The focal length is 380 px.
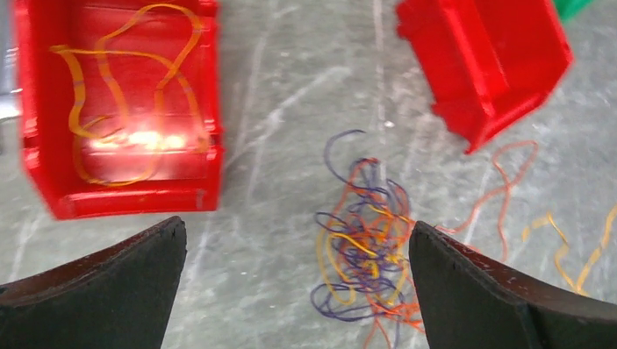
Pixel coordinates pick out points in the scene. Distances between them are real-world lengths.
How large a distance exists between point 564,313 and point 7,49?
37.9 cm

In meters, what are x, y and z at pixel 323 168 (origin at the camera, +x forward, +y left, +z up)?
(0.375, -0.015, 0.005)

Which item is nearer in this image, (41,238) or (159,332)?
(159,332)

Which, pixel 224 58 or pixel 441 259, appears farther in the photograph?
pixel 224 58

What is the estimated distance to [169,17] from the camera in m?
0.32

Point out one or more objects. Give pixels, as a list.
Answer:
- orange cable (115, 89)

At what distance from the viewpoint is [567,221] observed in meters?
0.48

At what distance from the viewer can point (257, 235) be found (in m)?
0.36

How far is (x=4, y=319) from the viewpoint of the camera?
0.201ft

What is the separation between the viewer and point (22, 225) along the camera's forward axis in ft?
0.98

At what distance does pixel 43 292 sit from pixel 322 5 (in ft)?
1.17

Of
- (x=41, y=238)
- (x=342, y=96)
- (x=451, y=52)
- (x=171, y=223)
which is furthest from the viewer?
(x=342, y=96)

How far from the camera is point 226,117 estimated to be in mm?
345

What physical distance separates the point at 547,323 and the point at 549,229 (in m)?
0.49

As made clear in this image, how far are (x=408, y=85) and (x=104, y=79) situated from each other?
11.33 inches

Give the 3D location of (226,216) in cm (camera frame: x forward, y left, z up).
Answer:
(34.8, 7.5, -3.8)

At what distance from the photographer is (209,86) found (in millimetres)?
265

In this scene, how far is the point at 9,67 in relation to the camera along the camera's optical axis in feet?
0.96
